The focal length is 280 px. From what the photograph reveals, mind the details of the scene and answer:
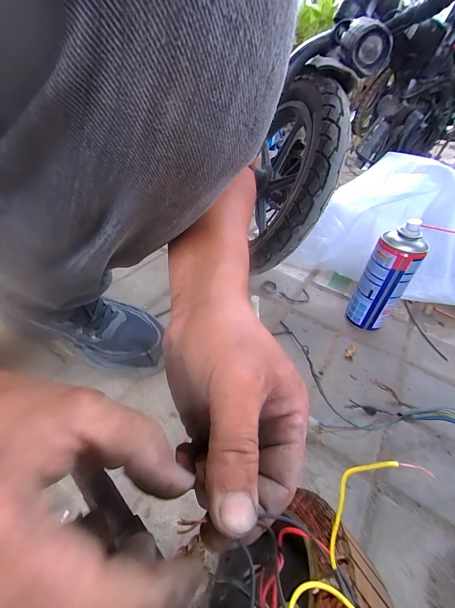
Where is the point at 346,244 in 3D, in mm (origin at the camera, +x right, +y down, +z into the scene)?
(251, -126, 583)

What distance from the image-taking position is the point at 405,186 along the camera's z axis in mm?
569

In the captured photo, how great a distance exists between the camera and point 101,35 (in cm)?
8.8

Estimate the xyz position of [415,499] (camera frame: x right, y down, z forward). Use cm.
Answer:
(19.2, 19.8, 28.1)

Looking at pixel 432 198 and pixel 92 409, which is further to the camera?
pixel 432 198

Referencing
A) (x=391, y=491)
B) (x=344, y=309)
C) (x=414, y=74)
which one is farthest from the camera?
(x=414, y=74)

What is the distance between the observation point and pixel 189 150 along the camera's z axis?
0.384ft

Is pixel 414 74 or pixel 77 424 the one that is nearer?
pixel 77 424

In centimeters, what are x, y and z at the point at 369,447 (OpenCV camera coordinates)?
(16.4, 16.6, 31.8)

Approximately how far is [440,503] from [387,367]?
0.174 metres

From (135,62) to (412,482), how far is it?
40.8 cm

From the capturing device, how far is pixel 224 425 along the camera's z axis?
115 millimetres

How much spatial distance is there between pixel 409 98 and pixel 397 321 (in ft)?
2.033

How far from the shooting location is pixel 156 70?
0.305 feet

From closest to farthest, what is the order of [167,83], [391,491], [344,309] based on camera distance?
[167,83] → [391,491] → [344,309]

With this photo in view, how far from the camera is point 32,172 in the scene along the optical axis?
12.3cm

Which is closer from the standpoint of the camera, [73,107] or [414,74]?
[73,107]

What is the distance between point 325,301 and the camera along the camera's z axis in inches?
20.99

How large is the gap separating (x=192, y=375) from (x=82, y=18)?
0.447 feet

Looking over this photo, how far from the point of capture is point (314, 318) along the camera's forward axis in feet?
1.639

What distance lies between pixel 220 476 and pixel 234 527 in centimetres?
1.7

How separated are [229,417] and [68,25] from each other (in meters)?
0.147

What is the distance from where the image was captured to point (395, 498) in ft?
0.930
